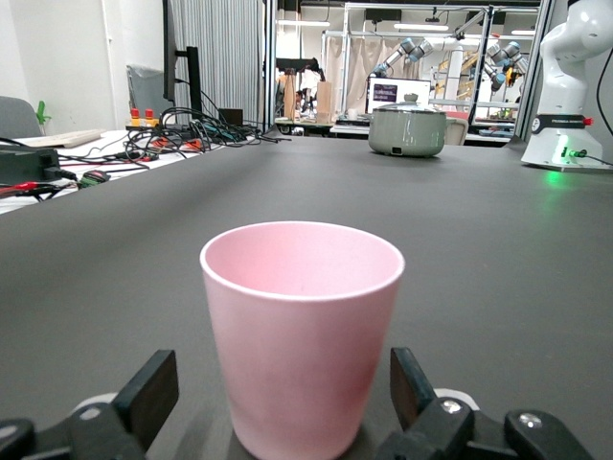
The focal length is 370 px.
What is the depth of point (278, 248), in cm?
16.8
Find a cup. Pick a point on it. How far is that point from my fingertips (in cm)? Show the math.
Where the fingertips would meet: pixel (286, 374), depth ~ 16.4 cm
Cup: pixel (285, 364), depth ~ 11.5 cm
Forward = object depth - fingertip depth = 11.5 - 16.4 = -4.9 cm
Right of the fingertips ~ 0.3 cm
Down from the fingertips ~ -2.2 cm
Straight-line distance = sqrt(forward**2 + right**2 + down**2) = sqrt((-4.9)**2 + 0.3**2 + (-2.2)**2) = 5.4 cm
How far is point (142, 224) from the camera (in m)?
0.411
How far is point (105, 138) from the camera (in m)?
1.334
